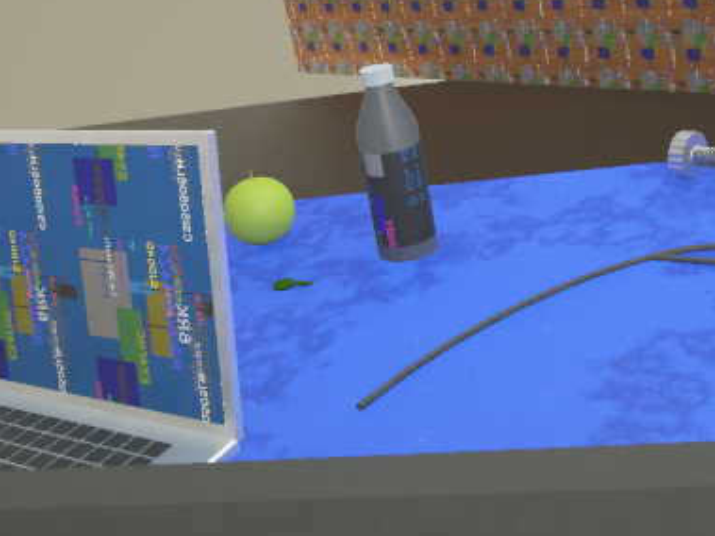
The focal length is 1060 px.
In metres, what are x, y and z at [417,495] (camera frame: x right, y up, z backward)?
(0.016, -0.061, -0.288)

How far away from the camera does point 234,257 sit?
42.98 inches

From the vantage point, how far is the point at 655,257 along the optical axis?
0.89m

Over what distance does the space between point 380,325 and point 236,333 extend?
0.13m

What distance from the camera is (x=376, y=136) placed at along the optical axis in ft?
3.12

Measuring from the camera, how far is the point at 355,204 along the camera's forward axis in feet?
3.85

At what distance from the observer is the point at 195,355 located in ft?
2.43

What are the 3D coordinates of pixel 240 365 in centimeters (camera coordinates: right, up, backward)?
(-9.4, -7.8, -86.5)

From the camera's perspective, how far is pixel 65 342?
2.686ft

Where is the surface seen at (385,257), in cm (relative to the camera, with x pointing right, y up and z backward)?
(2.7, 1.0, -100.7)

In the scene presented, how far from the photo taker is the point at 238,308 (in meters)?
0.97

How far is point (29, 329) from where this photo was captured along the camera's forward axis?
33.10 inches

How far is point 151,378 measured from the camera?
0.77m
